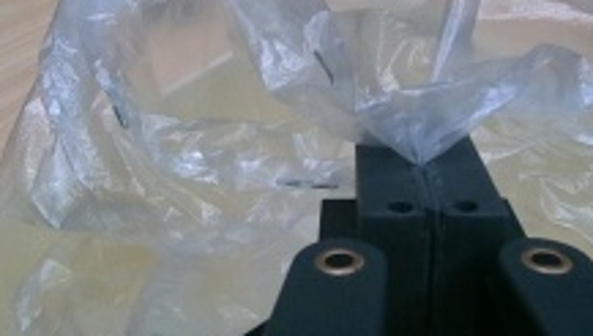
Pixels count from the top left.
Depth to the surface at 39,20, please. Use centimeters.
38.0 centimeters.
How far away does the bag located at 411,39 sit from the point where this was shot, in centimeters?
13.4 centimeters.
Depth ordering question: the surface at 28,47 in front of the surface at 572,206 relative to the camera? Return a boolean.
False
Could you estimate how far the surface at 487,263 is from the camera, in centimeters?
7.9 centimeters.
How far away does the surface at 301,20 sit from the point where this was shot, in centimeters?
13.6 centimeters.
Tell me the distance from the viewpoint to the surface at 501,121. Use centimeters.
12.6 centimeters.
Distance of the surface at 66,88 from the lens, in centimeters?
15.0 centimeters.
